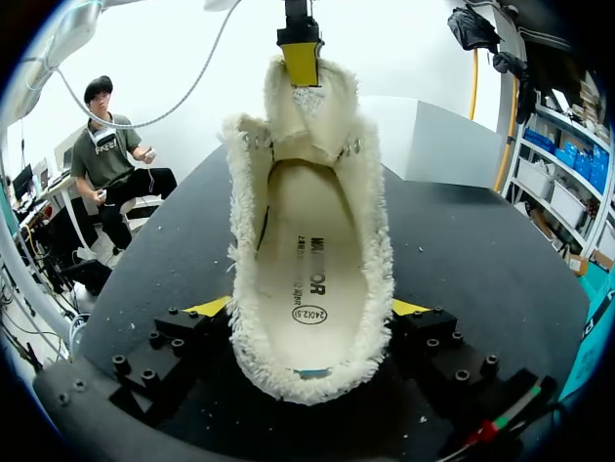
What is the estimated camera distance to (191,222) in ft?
0.652

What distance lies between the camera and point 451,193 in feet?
0.945

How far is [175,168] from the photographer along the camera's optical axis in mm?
1384

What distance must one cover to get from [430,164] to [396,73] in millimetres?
1336

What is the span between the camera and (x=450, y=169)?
305mm

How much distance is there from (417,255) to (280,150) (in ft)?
0.495

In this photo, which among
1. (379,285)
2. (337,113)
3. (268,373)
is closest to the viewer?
(268,373)

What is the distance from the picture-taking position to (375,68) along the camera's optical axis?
1046 mm

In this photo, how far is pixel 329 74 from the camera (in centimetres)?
11.5

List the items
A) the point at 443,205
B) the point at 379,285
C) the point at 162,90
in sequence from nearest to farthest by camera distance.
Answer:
the point at 379,285
the point at 443,205
the point at 162,90

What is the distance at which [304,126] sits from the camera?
0.493ft

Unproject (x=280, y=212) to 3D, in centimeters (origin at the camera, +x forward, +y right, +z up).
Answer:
(15.0, -2.0, 1.4)

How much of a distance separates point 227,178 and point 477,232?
14.48 inches

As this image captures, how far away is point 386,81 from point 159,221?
156.6 cm

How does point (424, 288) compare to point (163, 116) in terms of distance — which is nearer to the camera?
point (424, 288)

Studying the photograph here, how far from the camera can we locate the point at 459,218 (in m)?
0.224

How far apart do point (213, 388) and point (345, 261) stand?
0.355ft

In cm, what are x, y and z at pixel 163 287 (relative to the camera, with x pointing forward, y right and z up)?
(12.6, -11.1, -4.4)

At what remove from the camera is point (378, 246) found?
0.093 metres

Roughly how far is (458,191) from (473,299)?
0.855ft

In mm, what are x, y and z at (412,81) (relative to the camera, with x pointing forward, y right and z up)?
(1072, 778, 1101)

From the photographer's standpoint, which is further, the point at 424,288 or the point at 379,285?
the point at 424,288

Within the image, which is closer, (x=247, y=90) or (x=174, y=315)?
(x=174, y=315)
